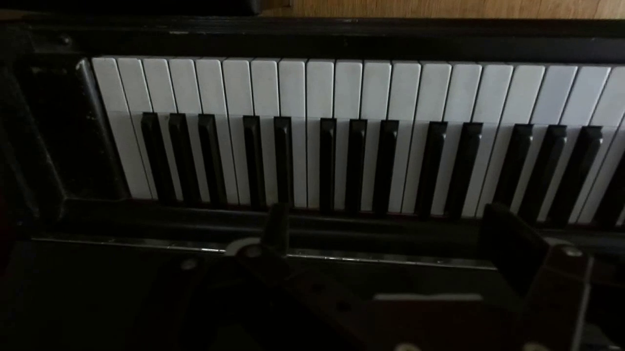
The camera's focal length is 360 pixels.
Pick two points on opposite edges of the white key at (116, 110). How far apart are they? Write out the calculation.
Actual span ≈ 14.3 cm
Endpoints: (102, 57), (141, 198)
Span in pixels = sqrt((141 - 102)^2 + (198 - 57)^2) = 146 px
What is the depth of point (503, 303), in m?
0.297
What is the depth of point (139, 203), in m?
0.375
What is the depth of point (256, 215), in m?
0.359
